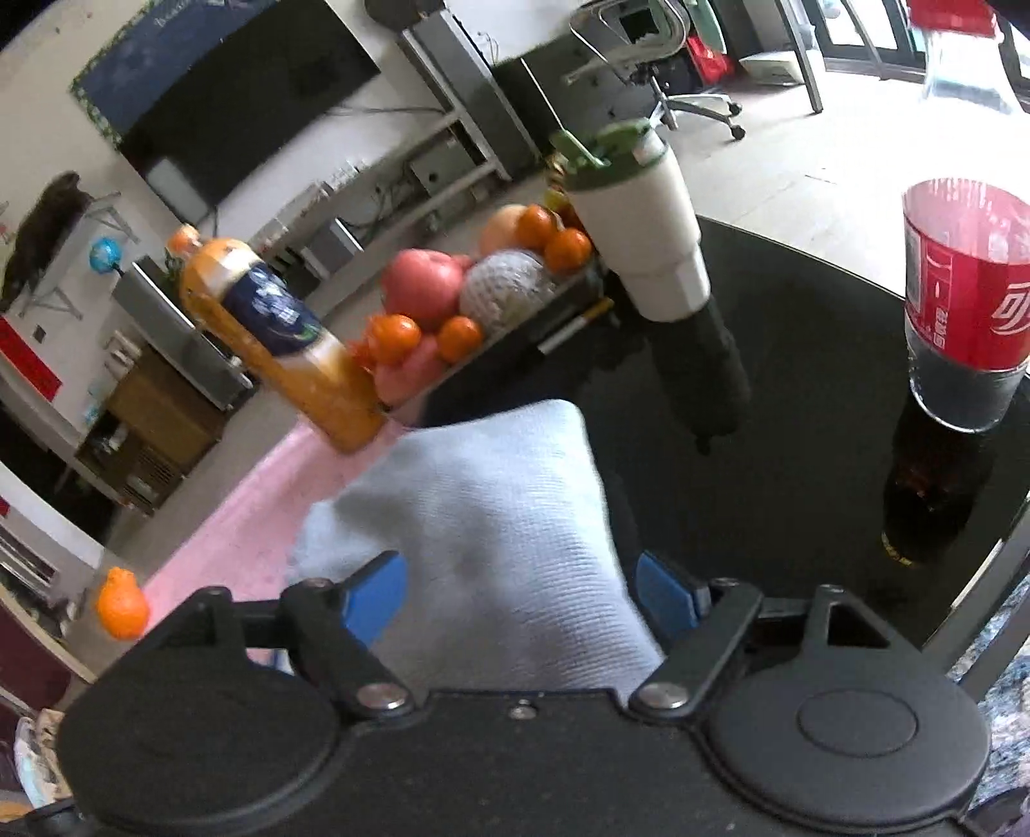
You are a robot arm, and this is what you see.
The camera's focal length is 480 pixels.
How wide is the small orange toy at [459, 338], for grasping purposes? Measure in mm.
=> 41 mm.
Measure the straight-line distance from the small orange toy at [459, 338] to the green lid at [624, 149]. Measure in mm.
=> 201 mm.
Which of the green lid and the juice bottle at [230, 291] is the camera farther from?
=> The juice bottle.
